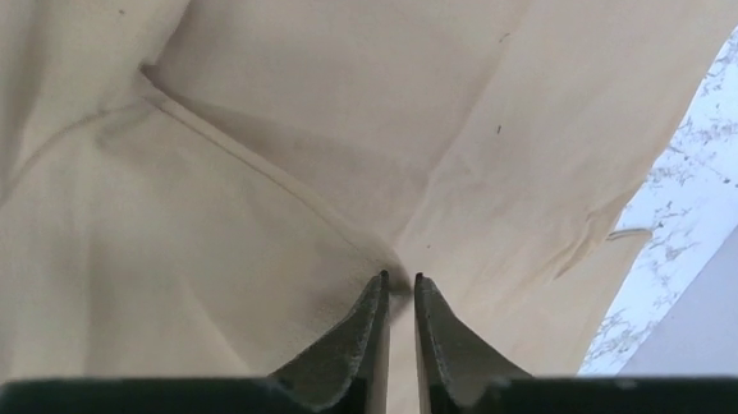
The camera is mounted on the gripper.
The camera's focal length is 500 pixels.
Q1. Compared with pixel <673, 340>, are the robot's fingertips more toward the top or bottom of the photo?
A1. top

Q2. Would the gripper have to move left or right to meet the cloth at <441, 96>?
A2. right

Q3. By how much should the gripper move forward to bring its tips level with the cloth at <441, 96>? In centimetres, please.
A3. 8.1 cm

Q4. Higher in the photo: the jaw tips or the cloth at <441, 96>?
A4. the cloth at <441, 96>

